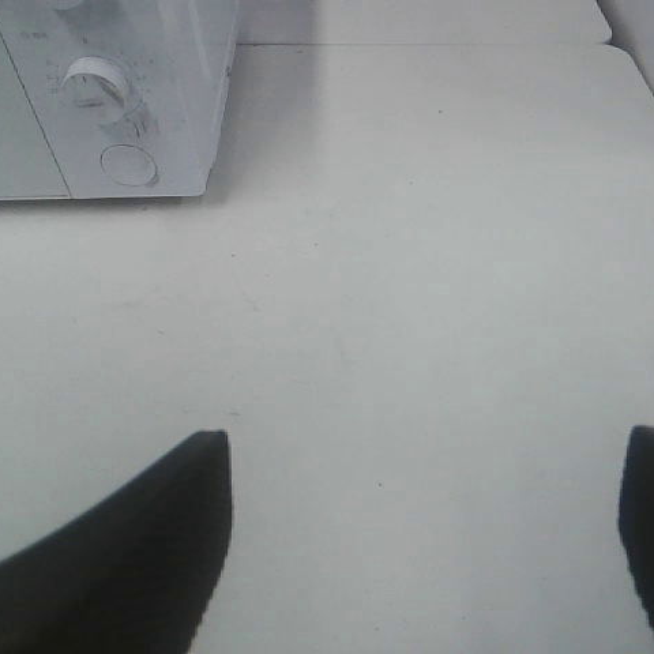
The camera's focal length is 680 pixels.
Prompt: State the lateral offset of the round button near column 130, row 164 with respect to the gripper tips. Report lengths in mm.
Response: 197 to the left

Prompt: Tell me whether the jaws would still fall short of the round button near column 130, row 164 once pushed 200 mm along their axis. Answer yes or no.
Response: yes

